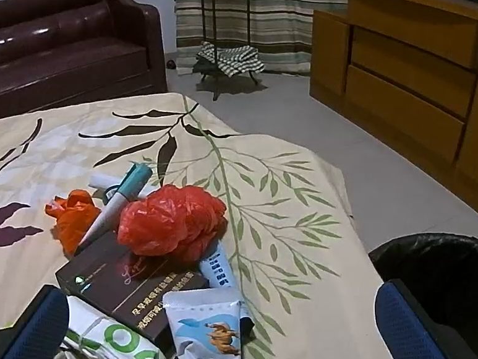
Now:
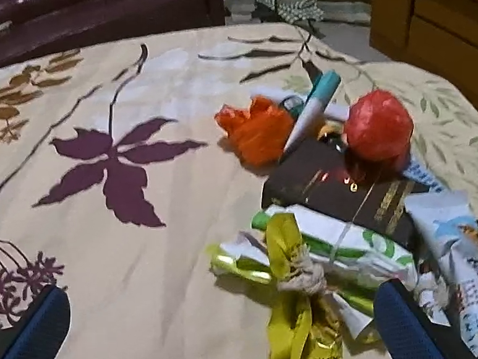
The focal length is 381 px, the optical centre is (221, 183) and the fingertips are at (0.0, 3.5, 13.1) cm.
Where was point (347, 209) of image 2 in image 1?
[112, 302]
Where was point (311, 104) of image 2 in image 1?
[114, 199]
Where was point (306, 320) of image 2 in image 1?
out of view
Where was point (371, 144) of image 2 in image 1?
[138, 243]
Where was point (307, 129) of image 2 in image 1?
[107, 223]
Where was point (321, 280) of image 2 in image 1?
out of view
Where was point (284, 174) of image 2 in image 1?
[74, 266]
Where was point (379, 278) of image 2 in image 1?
out of view
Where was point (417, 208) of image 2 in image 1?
[172, 306]
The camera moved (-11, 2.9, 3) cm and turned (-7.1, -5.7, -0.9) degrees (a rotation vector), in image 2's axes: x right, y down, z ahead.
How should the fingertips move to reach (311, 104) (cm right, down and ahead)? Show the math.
Match in image 1: (114, 199)
Lens distortion: small
With the camera's turn undone = (114, 199) rotated by (7.1, 5.7, 0.9) degrees = (154, 150)
Shift in x = 154 - 311 = -157 px
Pixels from centre = 154 - 221 = -67 px
Depth = (focal length * move right - pixels from centre * move ahead) / shift = (381 * (-11) - (-67) * 3) / (-157) = (-4191 - (-201)) / (-157) = -3990 / (-157) = 25.4 cm
Right of the camera ~ 6.3 cm
Down from the camera ~ -5.4 cm
From the fingertips = (right, down, depth) - fingertips = (6.3, -5.4, 25.4) - (0.0, 3.5, 13.1) = (6.3, -8.9, 12.3) cm
Between the fingers? no
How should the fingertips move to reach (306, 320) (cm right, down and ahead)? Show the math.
Match in image 1: out of view, so can't triangulate
Estimated depth ~ 15.1 cm
Right of the camera ~ 3.6 cm
Down from the camera ~ 5.8 cm
From the fingertips = (right, down, depth) - fingertips = (3.6, 5.8, 15.1) - (0.0, 3.5, 13.1) = (3.6, 2.3, 2.0) cm
Between the fingers? no
